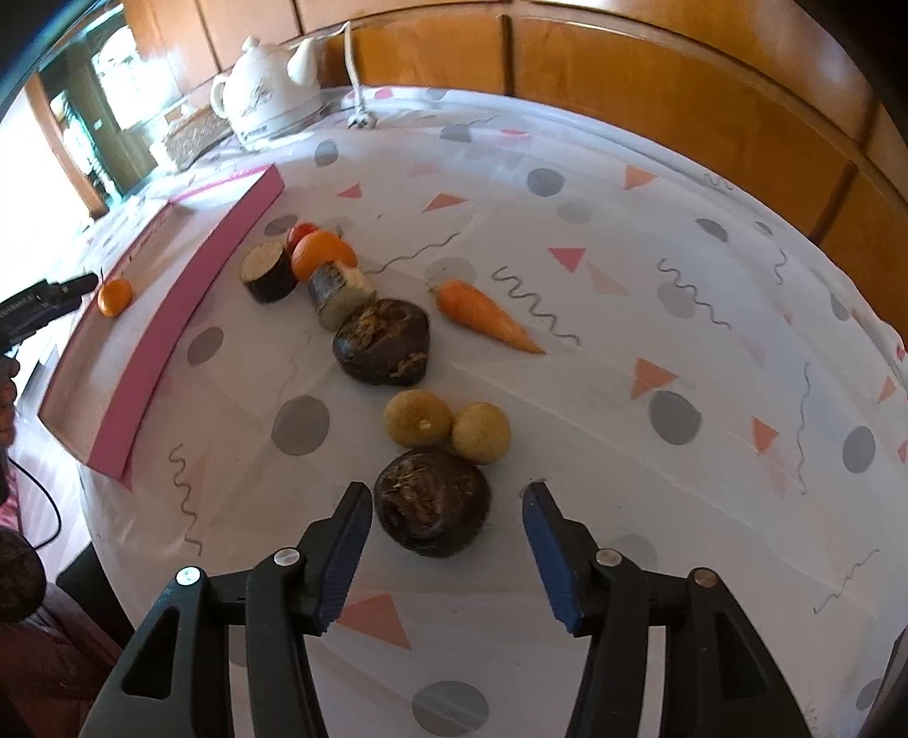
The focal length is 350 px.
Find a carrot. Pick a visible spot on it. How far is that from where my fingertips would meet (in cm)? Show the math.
Where the fingertips would meet: pixel (449, 493), depth ≈ 12.9 cm
Carrot: pixel (482, 315), depth ≈ 17.1 cm
Forward = object depth − fingertip depth = 17.1 − 12.9 = 4.2 cm
Right of the fingertips ≈ 1.7 cm
Down from the fingertips ≈ -7.7 cm
Total distance = √(forward² + right² + down²) = √(4.2² + 1.7² + (-7.7)²) = 8.9 cm
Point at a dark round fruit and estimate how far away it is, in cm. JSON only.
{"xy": [432, 499], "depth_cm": 12.1}
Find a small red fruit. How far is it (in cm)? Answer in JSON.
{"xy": [301, 232], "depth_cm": 19.6}
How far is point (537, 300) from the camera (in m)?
0.19
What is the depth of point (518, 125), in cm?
27.2
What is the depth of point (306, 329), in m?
0.19
